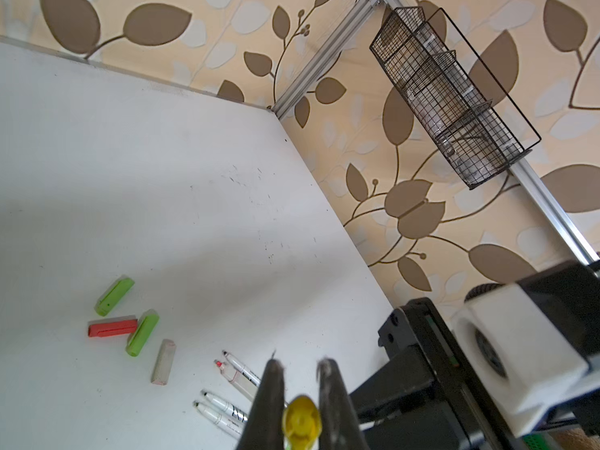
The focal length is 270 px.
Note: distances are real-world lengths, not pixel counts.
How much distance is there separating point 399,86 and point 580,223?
450mm

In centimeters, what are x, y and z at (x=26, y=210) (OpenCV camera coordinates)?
(-27.1, -1.3, 26.9)

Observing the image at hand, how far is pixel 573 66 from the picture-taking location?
503mm

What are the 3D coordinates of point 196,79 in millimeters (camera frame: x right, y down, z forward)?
(-226, -299, 590)

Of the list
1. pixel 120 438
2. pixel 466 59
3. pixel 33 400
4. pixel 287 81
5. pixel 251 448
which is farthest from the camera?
pixel 287 81

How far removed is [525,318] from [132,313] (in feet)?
1.075

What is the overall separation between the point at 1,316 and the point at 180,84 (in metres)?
0.496

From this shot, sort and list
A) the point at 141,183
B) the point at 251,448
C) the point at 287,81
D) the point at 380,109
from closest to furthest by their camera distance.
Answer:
1. the point at 251,448
2. the point at 141,183
3. the point at 380,109
4. the point at 287,81

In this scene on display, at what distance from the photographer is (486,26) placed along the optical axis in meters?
0.560

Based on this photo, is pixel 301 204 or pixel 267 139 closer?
pixel 301 204

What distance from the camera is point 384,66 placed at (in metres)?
0.622

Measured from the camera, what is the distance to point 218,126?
57.0cm

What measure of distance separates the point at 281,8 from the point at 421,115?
36.5 cm

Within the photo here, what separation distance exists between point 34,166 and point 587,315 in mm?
445

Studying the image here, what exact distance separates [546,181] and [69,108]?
2.744 feet

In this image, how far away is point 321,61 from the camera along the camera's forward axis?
75.0 cm

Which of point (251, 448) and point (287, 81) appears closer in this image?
point (251, 448)

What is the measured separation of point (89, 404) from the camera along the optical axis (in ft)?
0.766

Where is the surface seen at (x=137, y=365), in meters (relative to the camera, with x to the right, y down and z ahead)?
(-0.161, 0.130, 0.270)

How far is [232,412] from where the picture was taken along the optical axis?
0.999 ft

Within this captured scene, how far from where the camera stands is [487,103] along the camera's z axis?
54.4 centimetres

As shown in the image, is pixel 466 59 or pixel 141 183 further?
pixel 466 59

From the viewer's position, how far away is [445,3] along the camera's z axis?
0.590 meters
